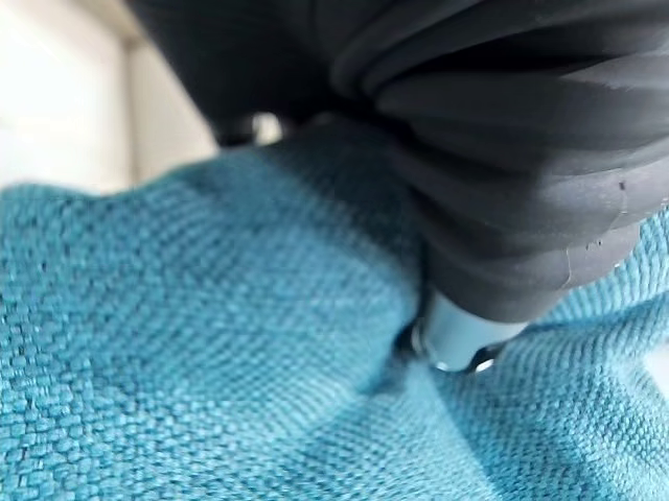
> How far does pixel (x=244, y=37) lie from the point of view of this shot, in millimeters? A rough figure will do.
67 millimeters
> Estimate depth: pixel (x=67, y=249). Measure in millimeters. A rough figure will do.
60 millimeters
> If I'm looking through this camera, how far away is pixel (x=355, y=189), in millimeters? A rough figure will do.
73 millimeters
